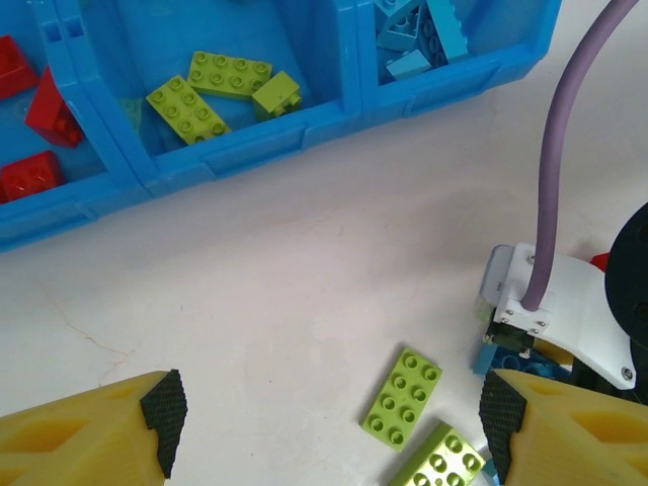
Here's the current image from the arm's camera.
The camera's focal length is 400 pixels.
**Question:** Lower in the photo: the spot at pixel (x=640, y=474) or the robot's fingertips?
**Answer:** the spot at pixel (x=640, y=474)

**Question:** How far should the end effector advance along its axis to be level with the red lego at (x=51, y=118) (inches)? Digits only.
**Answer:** 8.3

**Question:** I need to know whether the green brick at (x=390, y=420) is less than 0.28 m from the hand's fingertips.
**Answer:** yes

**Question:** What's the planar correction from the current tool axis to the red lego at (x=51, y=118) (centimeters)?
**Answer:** left 19.2 and up 3.1

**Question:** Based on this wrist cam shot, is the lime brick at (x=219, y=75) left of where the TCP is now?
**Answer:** yes

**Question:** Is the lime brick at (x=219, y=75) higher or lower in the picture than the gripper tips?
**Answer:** higher

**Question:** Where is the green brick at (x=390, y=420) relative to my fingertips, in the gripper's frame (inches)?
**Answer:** right 1.7, down 6.2 and forward 4.9

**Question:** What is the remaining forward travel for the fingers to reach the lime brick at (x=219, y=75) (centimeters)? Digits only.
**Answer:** 26.9

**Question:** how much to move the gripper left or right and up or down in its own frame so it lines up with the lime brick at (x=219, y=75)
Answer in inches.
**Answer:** left 3.4 and up 2.2

